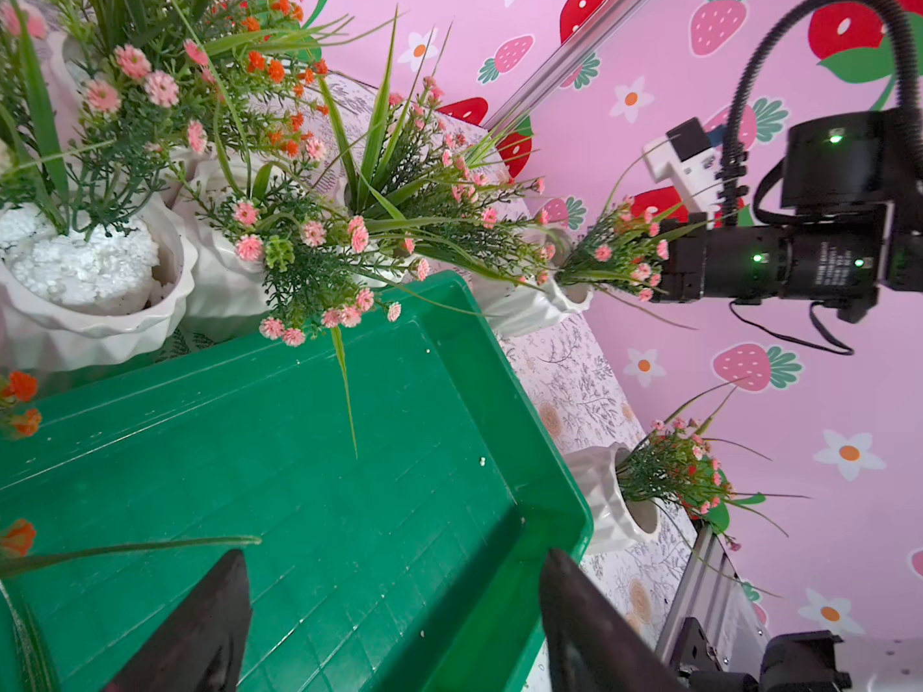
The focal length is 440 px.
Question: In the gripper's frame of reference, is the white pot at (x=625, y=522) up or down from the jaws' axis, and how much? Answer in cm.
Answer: 23 cm down

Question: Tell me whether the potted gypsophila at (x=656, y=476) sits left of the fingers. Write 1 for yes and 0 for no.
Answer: 0

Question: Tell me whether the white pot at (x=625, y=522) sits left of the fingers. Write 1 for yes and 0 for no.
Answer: 0

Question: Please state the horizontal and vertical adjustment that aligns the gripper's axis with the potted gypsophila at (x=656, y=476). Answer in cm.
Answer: 23 cm right, then 22 cm down

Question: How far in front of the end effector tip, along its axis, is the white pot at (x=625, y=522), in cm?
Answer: 20 cm

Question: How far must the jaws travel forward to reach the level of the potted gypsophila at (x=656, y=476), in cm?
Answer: 23 cm

